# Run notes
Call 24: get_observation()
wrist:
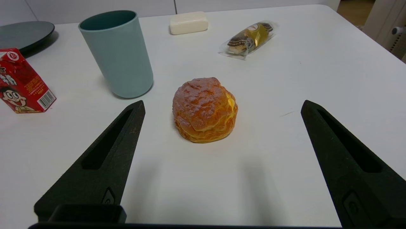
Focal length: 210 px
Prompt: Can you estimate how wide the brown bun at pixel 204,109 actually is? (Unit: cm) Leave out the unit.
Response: 7.2

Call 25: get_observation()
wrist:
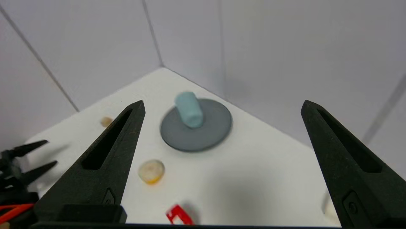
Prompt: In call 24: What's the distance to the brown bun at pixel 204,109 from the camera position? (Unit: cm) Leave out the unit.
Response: 20.6

